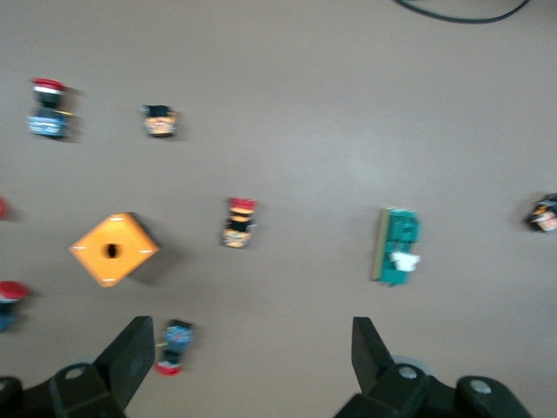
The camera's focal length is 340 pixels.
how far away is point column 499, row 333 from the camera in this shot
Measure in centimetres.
Estimated at 59.4 centimetres.
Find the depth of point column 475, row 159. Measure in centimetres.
56.7 centimetres, roughly.
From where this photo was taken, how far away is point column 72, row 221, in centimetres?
51.2 centimetres or so.
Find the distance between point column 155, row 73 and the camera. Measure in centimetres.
50.7 centimetres from the camera.
